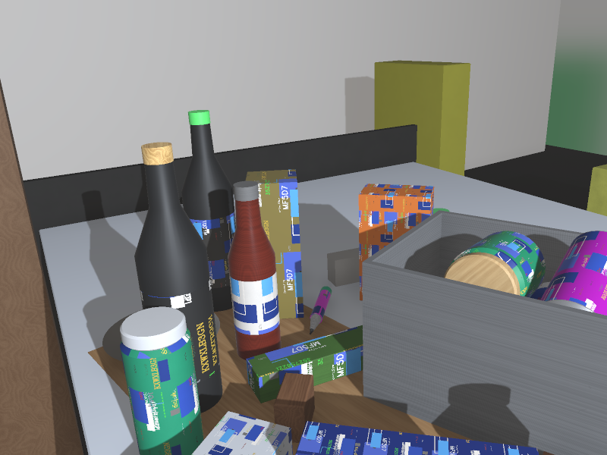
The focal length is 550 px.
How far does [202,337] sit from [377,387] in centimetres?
20.5

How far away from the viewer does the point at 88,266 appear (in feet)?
3.40

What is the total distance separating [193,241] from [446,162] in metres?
2.22

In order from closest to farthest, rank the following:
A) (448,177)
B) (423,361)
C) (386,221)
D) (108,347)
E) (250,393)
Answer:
1. (423,361)
2. (250,393)
3. (108,347)
4. (386,221)
5. (448,177)

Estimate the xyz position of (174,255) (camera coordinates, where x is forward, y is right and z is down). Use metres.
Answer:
(0.553, -0.130, 0.028)

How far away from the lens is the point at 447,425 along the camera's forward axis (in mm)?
573

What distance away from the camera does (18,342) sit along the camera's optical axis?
132.8 cm

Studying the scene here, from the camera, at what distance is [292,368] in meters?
0.63

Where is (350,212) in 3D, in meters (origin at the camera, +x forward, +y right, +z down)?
(1.268, 0.109, -0.034)

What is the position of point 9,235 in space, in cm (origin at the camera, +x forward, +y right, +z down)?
(125.1, -67.4, 1.8)

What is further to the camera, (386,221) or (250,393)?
(386,221)

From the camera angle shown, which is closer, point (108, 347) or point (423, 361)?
point (423, 361)

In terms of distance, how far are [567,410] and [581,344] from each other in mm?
70

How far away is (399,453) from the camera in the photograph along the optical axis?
1.344 feet

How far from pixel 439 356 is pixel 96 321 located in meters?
0.53

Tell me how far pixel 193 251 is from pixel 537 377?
0.35 m

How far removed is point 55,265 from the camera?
1.05m

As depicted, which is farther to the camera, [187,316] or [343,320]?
[343,320]

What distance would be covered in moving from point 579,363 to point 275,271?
0.36 meters

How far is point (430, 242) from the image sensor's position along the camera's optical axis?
0.70 metres

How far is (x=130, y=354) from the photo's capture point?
0.50 m

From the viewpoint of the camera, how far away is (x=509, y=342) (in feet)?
1.65

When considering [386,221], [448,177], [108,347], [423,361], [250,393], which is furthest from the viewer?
[448,177]
